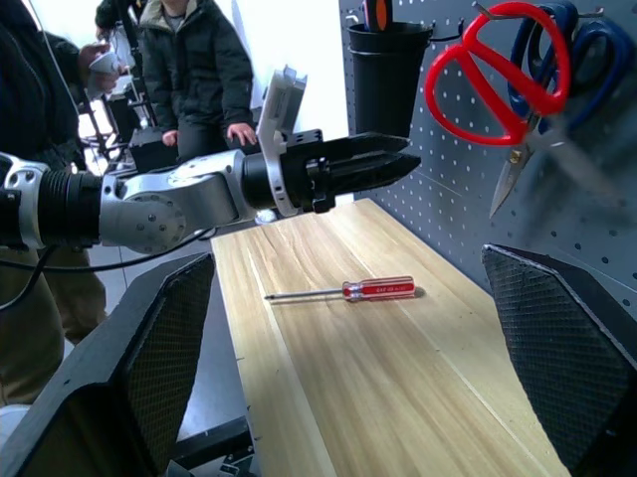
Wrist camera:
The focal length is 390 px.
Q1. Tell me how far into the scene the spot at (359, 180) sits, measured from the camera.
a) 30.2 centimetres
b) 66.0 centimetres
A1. a)

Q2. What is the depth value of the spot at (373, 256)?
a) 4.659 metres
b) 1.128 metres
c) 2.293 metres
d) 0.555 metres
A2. d)

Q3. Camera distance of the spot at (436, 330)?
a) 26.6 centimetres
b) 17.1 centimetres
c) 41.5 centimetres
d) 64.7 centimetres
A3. c)

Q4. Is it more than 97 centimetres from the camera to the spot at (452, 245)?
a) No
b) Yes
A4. a)

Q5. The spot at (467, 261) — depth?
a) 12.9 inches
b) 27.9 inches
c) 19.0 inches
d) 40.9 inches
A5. c)

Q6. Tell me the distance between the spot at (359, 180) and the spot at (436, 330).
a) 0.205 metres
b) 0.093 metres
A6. a)

